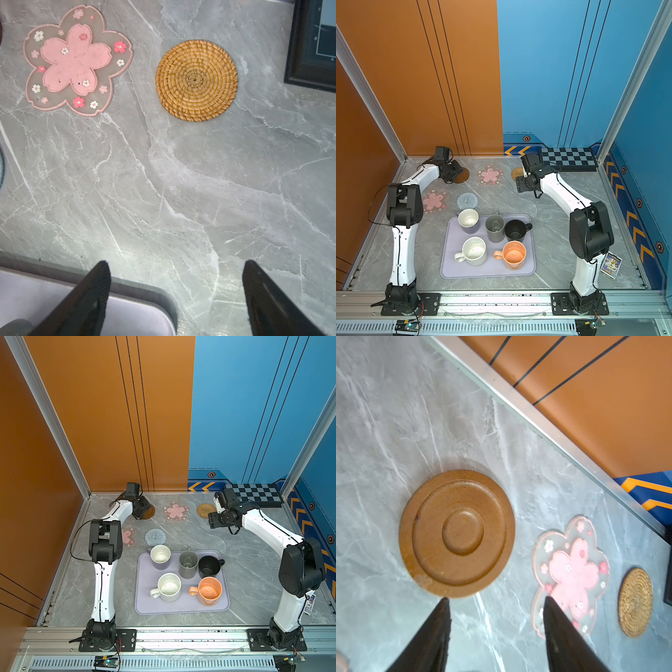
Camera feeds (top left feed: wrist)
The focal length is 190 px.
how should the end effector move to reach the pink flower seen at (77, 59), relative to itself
left by 13.2 centimetres, then up by 8.9 centimetres, then forward by 23.2 centimetres

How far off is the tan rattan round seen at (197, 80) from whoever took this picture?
24.6 centimetres

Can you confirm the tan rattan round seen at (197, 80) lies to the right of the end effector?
yes

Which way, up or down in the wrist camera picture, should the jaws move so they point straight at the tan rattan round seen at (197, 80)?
up

